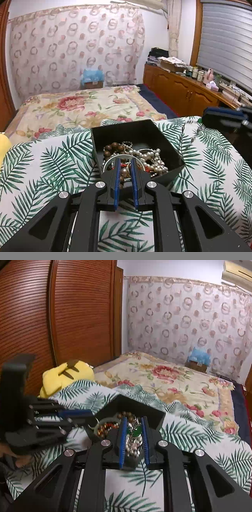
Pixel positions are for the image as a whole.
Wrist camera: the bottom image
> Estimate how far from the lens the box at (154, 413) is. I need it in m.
0.261 metres
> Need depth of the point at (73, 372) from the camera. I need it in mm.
704 millimetres
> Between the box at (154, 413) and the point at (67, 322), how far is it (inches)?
37.0 inches
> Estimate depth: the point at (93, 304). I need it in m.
0.910 metres
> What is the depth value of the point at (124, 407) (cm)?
30.8 centimetres
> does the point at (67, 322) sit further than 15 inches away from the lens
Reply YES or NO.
YES
